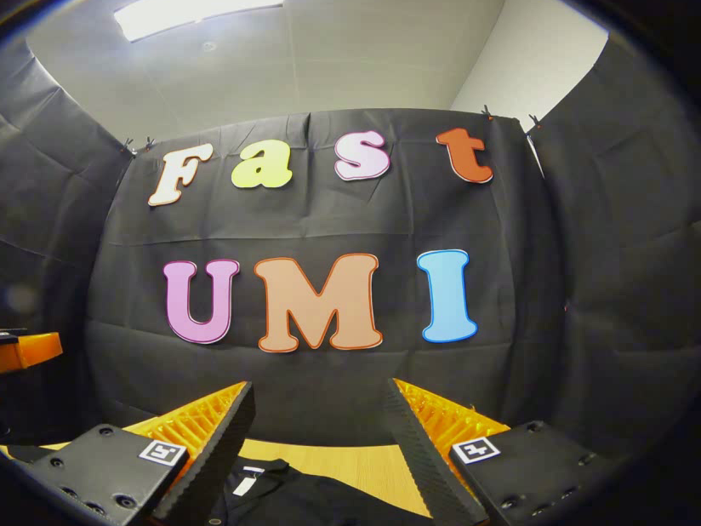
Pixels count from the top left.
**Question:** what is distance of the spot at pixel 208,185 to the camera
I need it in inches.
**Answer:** 37 in

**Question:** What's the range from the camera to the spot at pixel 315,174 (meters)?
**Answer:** 0.92 m

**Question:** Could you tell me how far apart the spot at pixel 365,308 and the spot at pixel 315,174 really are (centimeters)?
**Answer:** 54 cm

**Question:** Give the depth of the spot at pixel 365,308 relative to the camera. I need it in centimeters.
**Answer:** 75 cm

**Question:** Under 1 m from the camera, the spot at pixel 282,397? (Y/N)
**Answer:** Y

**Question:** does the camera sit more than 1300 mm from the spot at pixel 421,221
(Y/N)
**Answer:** N

